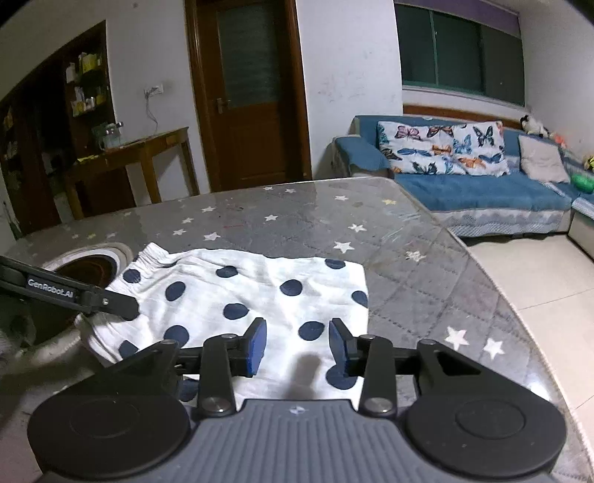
Looking at this photo, what's the depth of the spot at pixel x=293, y=270?

0.8 feet.

Looking at this photo, what's the depth of the spot at pixel x=488, y=181?

4.9 feet.

Looking at this photo, what's the depth of the spot at pixel x=473, y=184?

4.7 feet.

